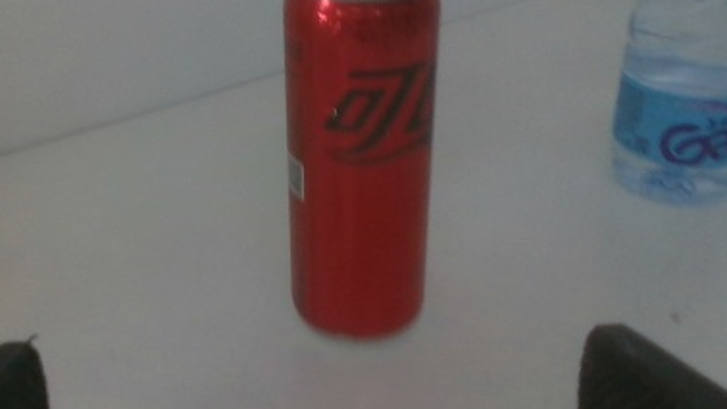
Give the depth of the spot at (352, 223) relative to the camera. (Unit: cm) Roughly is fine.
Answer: About 32 cm from the camera.
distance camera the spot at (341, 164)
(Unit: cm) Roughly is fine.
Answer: Somewhere near 31 cm.
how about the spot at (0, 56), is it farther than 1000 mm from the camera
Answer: No.
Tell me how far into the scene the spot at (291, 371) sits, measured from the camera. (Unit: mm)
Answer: Roughly 358 mm.
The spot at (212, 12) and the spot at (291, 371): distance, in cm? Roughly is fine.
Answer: Roughly 31 cm.
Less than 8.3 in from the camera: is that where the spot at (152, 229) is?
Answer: No.
